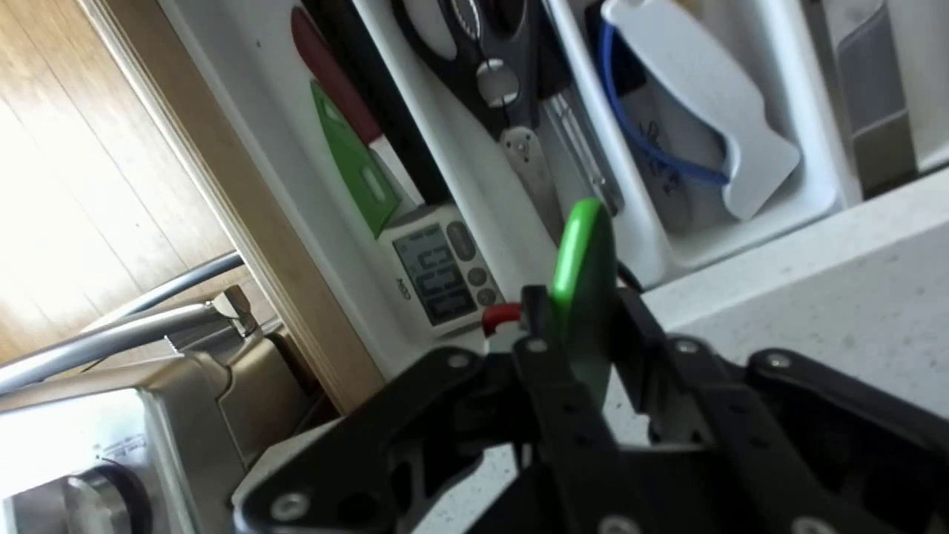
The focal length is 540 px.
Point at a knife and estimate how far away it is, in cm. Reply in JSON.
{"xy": [314, 53], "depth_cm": 32.8}
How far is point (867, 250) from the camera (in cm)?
18.7
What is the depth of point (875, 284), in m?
0.19
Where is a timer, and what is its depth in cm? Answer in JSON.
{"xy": [442, 280], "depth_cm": 35.7}
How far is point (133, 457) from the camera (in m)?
0.24
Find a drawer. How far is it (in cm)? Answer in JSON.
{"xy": [228, 43], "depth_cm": 32.3}
